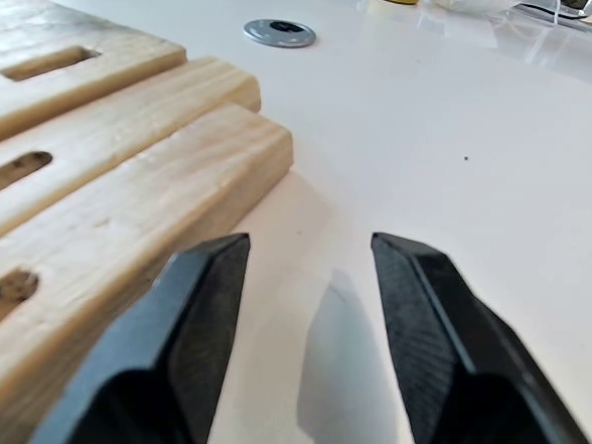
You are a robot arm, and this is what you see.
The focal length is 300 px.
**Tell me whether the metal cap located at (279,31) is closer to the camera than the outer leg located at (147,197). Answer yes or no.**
No.

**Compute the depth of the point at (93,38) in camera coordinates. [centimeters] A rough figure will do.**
I'd estimate 15 centimeters.

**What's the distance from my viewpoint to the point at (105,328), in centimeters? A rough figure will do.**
About 7 centimeters from the camera.

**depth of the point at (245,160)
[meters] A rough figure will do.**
Estimated at 0.11 meters.

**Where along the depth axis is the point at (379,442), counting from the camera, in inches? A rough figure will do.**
It's about 3 inches away.

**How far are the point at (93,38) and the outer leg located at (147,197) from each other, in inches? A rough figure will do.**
Best guess: 4 inches.

